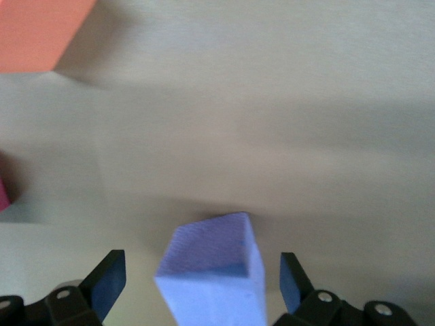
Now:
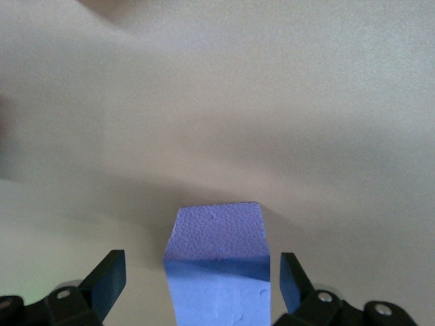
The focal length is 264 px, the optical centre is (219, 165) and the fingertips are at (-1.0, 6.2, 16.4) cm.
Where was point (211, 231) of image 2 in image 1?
[198, 245]
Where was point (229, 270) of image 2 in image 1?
[212, 280]
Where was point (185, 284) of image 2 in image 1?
[179, 296]
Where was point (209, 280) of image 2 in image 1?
[198, 290]
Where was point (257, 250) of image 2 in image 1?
[234, 259]
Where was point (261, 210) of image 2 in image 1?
[247, 218]
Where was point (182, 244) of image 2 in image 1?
[171, 260]
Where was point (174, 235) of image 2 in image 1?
[166, 253]
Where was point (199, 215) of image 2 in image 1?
[191, 231]
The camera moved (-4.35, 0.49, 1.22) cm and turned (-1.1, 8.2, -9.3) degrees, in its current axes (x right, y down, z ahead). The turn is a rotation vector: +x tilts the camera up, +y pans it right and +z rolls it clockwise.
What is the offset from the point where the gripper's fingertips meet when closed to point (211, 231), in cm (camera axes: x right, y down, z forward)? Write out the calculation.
Same point in image 1: (198, 245)
Lens distortion: small
With the camera's turn undone = (198, 245) rotated by (1.1, -8.2, 9.3) degrees = (147, 234)
Parallax in x = 147 - 211 = -64 px
Pixels from centre = 147 - 219 = -72 px
Depth = (focal length * move right - pixels from centre * move ahead) / parallax = (264 * (-4.35) - (-72) * 1.22) / (-64) = (-1148.4 - (-87.84)) / (-64) = -1060.56 / (-64) = 16.6 cm
Right of the camera = (x - centre x) * depth / focal length = (211 - 219) * 16.6 / 264 = -0.5 cm
Down from the camera = (y - centre y) * depth / focal length = (231 - 165) * 16.6 / 264 = 4.2 cm
From the fingertips = (right, down, depth) - fingertips = (-0.5, 4.2, 16.6) - (-1.0, 6.2, 16.4) = (0.5, -2.0, 0.2) cm
If I closed now, would that point be between the fingertips? no
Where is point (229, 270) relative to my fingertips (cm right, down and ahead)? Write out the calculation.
Same point in image 1: (212, 280)
Lens distortion: small
With the camera's turn undone = (212, 280) rotated by (1.1, -8.2, 9.3) degrees = (156, 270)
Parallax in x = 156 - 229 = -73 px
Pixels from centre = 156 - 219 = -63 px
Depth = (focal length * move right - pixels from centre * move ahead) / parallax = (264 * (-4.35) - (-63) * 1.22) / (-73) = (-1148.4 - (-76.86)) / (-73) = -1071.54 / (-73) = 14.7 cm
Right of the camera = (x - centre x) * depth / focal length = (229 - 219) * 14.7 / 264 = 0.6 cm
Down from the camera = (y - centre y) * depth / focal length = (270 - 165) * 14.7 / 264 = 5.8 cm
From the fingertips = (right, down, depth) - fingertips = (0.6, 5.8, 14.7) - (-1.0, 6.2, 16.4) = (1.6, -0.4, -1.7) cm
If I closed now, would that point be between the fingertips? yes
